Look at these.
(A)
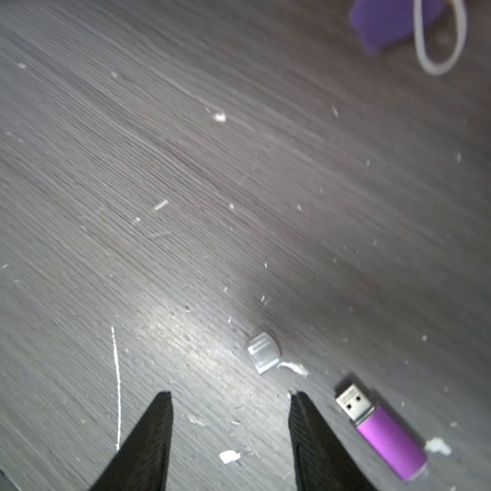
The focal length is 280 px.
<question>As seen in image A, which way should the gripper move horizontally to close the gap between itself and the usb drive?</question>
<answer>right</answer>
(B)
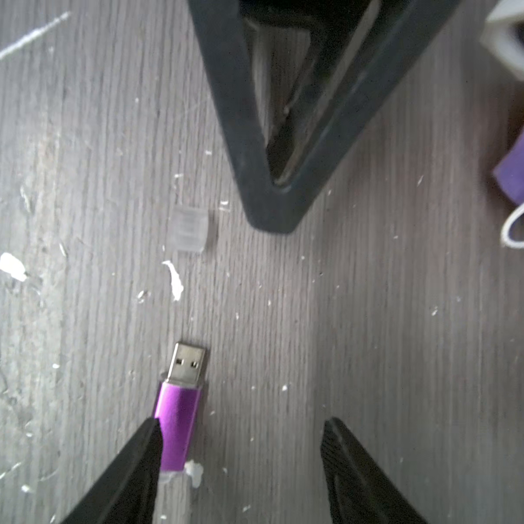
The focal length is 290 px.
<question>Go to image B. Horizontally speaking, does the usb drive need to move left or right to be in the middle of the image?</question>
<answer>right</answer>
